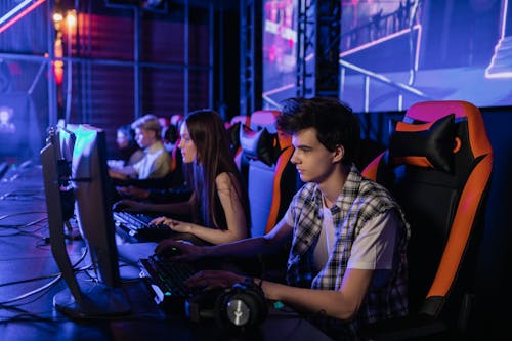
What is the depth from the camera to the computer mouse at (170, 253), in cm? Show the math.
Opposite edges: (158, 255), (179, 250)
True size parallel to the image plane ~ 6.3 cm
Size in the image = sqrt((179 - 158)**2 + (255 - 250)**2) = 22 px
Focal length ~ 510 px
Depth = focal length * true size / size in the image = 510 * 6.3 / 22 = 146.0 cm
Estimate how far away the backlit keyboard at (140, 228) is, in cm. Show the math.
Opposite edges: (115, 226), (174, 232)
True size parallel to the image plane ~ 21.7 cm
Size in the image = sqrt((174 - 115)**2 + (232 - 226)**2) = 59 px
Depth = focal length * true size / size in the image = 510 * 21.7 / 59 = 187.6 cm
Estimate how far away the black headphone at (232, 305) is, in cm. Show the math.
Opposite edges: (189, 317), (263, 293)
True size parallel to the image plane ~ 14.9 cm
Size in the image = sqrt((263 - 189)**2 + (317 - 293)**2) = 78 px
Depth = focal length * true size / size in the image = 510 * 14.9 / 78 = 97.4 cm
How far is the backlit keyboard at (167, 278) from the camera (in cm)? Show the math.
Opposite edges: (141, 271), (196, 271)
True size parallel to the image plane ~ 13.5 cm
Size in the image = 196 - 141 = 55 px
Depth = focal length * true size / size in the image = 510 * 13.5 / 55 = 125.2 cm
